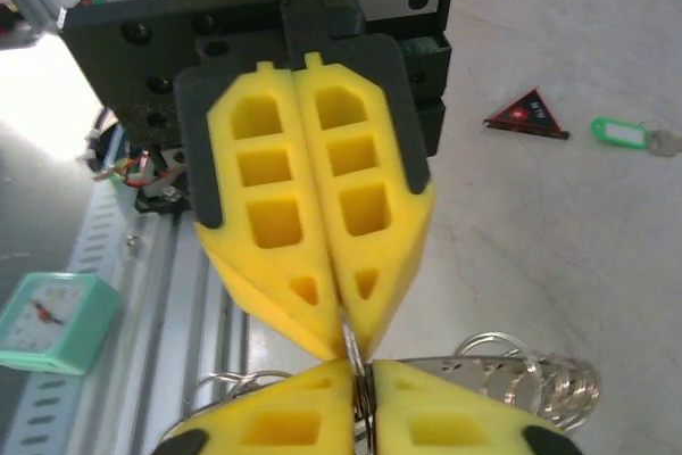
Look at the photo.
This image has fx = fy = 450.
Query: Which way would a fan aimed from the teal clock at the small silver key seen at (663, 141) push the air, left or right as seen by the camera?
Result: right
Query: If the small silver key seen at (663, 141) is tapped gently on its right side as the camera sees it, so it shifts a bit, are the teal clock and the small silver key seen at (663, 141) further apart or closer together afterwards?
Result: closer together
